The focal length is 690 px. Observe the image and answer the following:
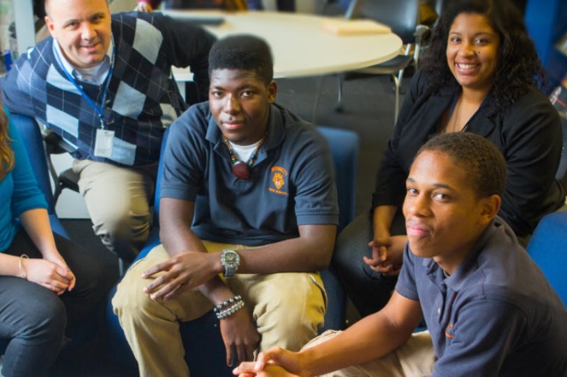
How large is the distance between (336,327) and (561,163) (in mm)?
642

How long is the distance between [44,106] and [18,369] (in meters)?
0.76

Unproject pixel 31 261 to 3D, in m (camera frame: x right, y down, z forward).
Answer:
(-0.61, 0.18, 1.62)

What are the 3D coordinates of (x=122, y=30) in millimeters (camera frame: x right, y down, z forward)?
(-448, -440, 1910)

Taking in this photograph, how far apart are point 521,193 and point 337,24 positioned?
46.9 inches

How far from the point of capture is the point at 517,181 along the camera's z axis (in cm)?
157

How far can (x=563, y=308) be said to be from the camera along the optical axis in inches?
46.7

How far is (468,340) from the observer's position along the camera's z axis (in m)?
1.09

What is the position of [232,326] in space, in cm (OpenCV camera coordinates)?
(-12, 32, 157)

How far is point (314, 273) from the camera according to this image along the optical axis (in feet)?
5.47

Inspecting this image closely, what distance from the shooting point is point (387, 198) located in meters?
1.74

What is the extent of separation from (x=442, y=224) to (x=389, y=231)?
1.94 ft

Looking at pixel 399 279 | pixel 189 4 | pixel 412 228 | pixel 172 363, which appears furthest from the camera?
pixel 189 4

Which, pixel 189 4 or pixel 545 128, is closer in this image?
pixel 545 128

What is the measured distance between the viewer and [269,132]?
1.64 metres

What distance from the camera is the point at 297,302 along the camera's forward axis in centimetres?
157

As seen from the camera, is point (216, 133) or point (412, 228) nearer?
point (412, 228)

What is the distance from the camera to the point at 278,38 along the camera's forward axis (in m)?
2.22

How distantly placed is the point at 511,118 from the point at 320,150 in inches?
16.4

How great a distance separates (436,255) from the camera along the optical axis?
46.2 inches

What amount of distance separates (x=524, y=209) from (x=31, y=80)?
132cm

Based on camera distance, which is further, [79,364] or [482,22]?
[79,364]

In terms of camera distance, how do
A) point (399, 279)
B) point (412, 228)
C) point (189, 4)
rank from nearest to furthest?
point (412, 228), point (399, 279), point (189, 4)
